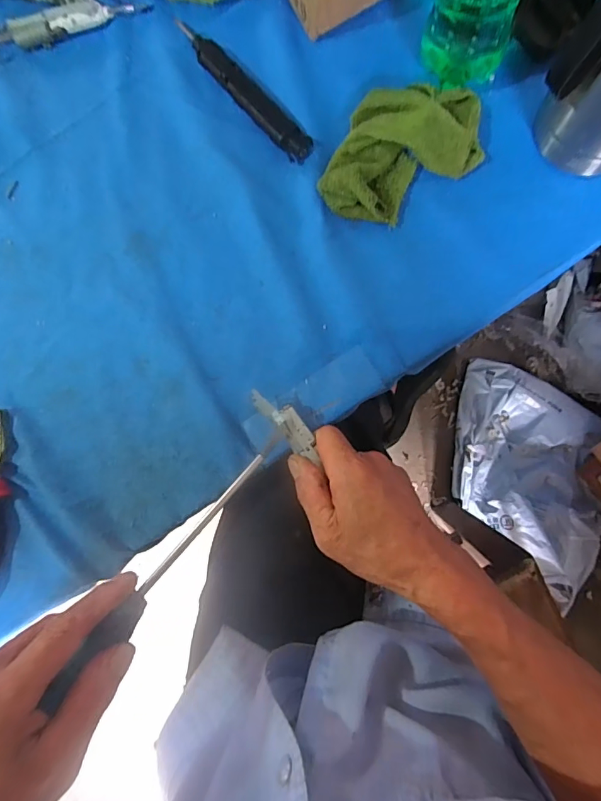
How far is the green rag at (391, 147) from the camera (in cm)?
34.5
